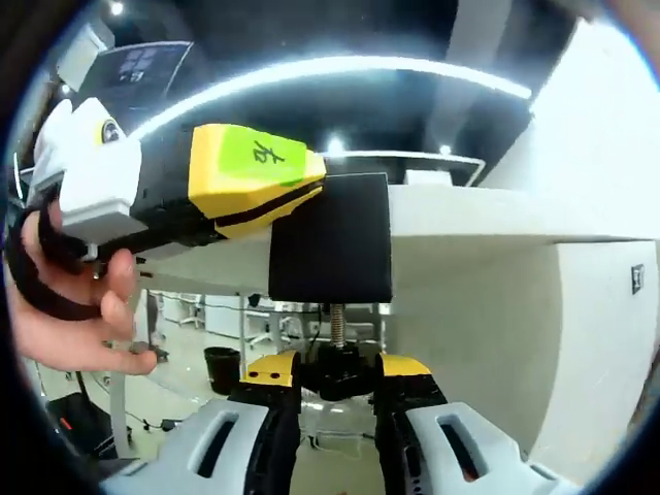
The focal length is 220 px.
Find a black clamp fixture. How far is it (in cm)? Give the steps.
Pixel: (330, 248)
Edges: (269, 287), (391, 287)
Size in pixels = 391 - 269 = 122 px
Actual size: about 4.8 cm
Depth = focal length * actual size / size in pixels = 220 * 4.8 / 122 = 8.7 cm
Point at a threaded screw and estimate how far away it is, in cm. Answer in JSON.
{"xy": [335, 318], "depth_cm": 9.6}
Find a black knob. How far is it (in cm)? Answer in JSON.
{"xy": [335, 374], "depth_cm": 8.8}
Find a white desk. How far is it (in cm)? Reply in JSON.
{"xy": [485, 221], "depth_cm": 8.2}
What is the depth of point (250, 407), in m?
0.054
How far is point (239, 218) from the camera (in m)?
0.073
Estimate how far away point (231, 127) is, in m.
0.054
